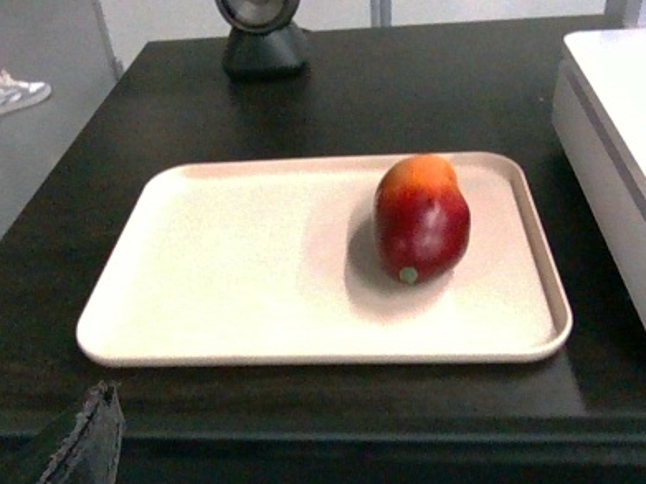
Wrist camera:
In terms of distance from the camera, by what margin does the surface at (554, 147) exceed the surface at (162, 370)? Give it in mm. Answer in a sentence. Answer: The gap is 158 millimeters.
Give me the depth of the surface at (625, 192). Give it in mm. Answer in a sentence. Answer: The surface at (625, 192) sits about 388 millimeters away.
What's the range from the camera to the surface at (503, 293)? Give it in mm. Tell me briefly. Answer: Estimated at 421 millimeters.
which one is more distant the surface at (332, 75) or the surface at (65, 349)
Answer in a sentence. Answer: The surface at (332, 75) is the more distant one.
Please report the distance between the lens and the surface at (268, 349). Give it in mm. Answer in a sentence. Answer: I'd estimate 402 millimeters.
